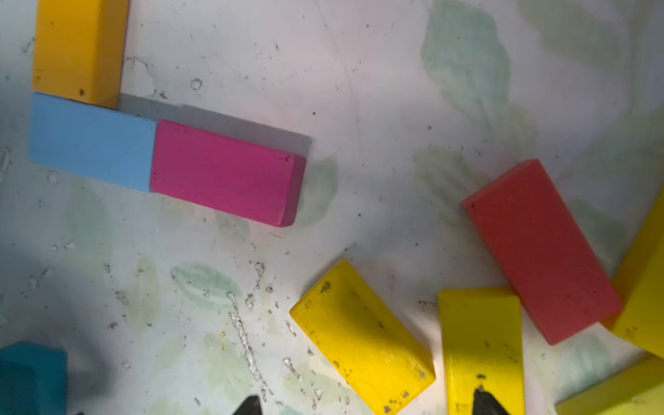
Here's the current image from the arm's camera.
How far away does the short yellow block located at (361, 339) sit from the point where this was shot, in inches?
5.3

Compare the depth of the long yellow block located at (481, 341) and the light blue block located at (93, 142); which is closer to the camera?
long yellow block

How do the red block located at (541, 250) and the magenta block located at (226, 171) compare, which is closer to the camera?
red block

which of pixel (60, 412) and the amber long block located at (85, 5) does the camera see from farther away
pixel (60, 412)

